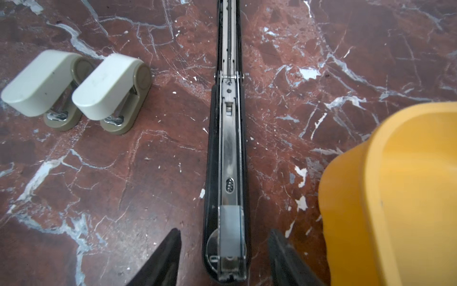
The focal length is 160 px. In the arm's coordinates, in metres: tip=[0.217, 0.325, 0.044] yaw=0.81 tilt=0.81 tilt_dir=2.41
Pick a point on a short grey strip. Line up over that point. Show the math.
Short grey strip: pixel (230, 223)
Where the gripper would land: (220, 234)
Error right in the picture ≈ 0.006 m
Error up in the picture ≈ 0.006 m
Picture right, in the arm's axes = (cos(yaw), sin(yaw)) = (cos(0.81), sin(0.81)) = (0.689, 0.724)
Picture up, in the arm's axes = (-sin(yaw), cos(yaw)) = (-0.724, 0.689)
Move = error right · picture right + error up · picture up = 0.006 · (0.689, 0.724) + 0.006 · (-0.724, 0.689) = (0.000, 0.008) m
New position = tip + move = (0.217, 0.325) + (0.000, 0.008) = (0.217, 0.333) m
Distance to move = √(0.000² + 0.008²) = 0.008 m
Lined up to begin with (within 0.02 m)? 0.008 < 0.02, so yes
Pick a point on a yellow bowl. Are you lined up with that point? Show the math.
Yellow bowl: pixel (395, 198)
Where the gripper would land: (220, 234)
Error right in the picture ≈ 0.141 m
Error up in the picture ≈ 0.020 m
Picture right, in the arm's axes = (cos(yaw), sin(yaw)) = (cos(0.81), sin(0.81)) = (0.689, 0.724)
Picture up, in the arm's axes = (-sin(yaw), cos(yaw)) = (-0.724, 0.689)
Move = error right · picture right + error up · picture up = 0.141 · (0.689, 0.724) + 0.020 · (-0.724, 0.689) = (0.083, 0.116) m
New position = tip + move = (0.217, 0.325) + (0.083, 0.116) = (0.300, 0.441) m
Distance to move = √(0.083² + 0.116²) = 0.143 m
Lined up (within 0.02 m)? 0.143 ≥ 0.02, so no
